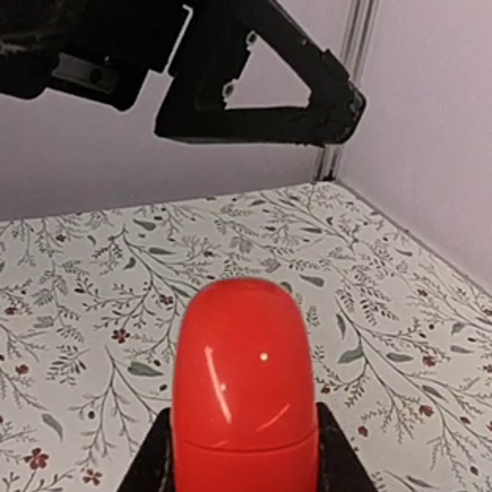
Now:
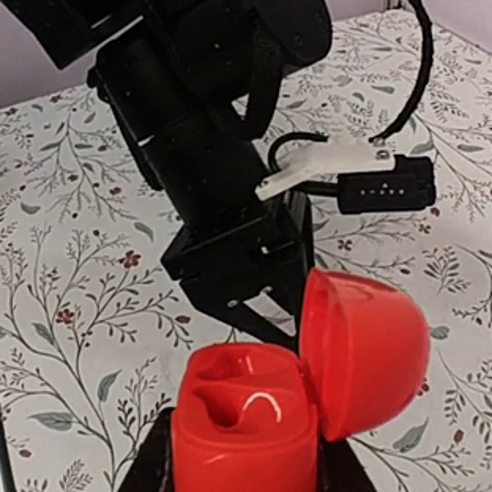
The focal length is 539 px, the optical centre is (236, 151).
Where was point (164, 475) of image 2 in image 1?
on the gripper
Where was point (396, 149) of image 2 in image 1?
[324, 355]
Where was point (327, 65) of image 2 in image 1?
[254, 244]
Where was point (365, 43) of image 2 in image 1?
[295, 220]
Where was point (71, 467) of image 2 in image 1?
out of view
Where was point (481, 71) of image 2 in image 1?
[412, 265]
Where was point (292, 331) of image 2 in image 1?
out of view
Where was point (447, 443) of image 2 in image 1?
out of view
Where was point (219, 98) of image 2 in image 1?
moved
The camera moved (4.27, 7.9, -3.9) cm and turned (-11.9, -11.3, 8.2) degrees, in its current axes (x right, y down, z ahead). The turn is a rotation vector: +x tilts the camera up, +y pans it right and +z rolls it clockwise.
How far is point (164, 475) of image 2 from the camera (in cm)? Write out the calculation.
Same point in image 1: it moves with the camera, so can't triangulate
Depth by eye ~ 7.2 cm
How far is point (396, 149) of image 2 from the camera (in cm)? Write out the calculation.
Same point in image 1: (324, 355)
Lens distortion: too large to triangulate
Depth by eye ~ 55.5 cm
